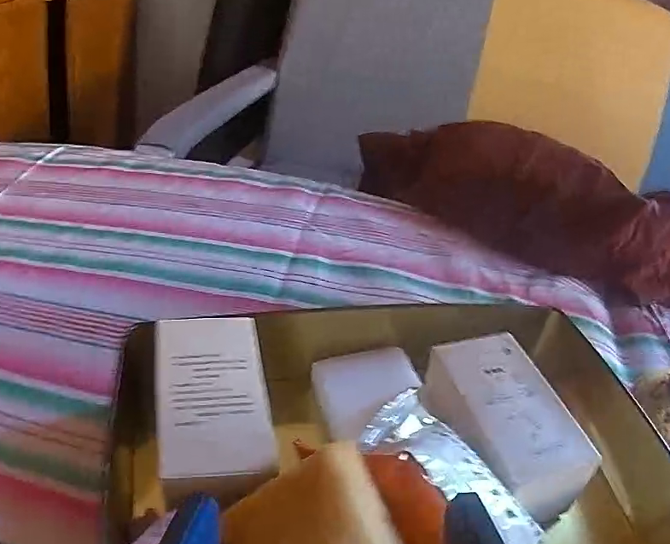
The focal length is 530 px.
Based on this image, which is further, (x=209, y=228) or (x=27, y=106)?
(x=27, y=106)

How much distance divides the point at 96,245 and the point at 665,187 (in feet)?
3.312

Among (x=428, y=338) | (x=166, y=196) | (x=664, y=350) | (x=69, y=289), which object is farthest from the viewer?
(x=166, y=196)

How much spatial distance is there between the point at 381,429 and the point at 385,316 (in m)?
0.091

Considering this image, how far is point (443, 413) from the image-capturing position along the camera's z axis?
0.247 meters

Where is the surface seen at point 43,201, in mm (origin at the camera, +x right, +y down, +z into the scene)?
(-281, -79, 455)

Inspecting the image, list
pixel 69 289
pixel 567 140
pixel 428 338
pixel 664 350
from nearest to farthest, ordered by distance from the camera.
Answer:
1. pixel 428 338
2. pixel 69 289
3. pixel 664 350
4. pixel 567 140

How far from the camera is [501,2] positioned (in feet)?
2.866

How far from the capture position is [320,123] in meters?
1.017

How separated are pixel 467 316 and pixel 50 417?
0.835 ft

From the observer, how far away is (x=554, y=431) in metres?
0.226

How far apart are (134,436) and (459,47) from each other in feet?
2.983

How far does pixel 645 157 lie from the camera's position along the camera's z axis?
0.897 metres

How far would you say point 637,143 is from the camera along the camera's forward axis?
892 millimetres

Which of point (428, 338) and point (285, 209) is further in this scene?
point (285, 209)

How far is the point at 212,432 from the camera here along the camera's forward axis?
0.207 meters

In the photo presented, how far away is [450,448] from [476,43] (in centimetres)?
89.8

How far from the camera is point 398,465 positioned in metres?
0.179

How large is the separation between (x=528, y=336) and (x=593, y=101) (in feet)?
2.518

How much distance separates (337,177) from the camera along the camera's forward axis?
1023 mm

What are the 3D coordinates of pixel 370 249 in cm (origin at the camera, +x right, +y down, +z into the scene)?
(3.0, -1.9, 44.6)

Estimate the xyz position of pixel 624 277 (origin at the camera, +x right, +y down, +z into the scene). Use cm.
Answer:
(26.4, -0.4, 43.1)

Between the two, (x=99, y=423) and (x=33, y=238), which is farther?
(x=33, y=238)
